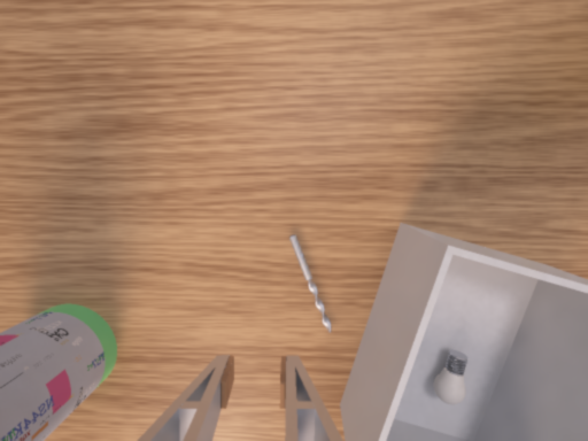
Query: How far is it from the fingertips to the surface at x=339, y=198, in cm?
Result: 13.4 centimeters.
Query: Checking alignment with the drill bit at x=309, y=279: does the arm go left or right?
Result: Right.
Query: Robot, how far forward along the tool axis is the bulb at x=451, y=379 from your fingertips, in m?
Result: 0.094 meters.
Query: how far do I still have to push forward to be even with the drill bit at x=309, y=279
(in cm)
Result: 11.1 centimeters.
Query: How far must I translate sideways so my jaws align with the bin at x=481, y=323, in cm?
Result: Right by 14.4 centimeters.
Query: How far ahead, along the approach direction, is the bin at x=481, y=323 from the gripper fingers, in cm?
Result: 10.8 centimeters.
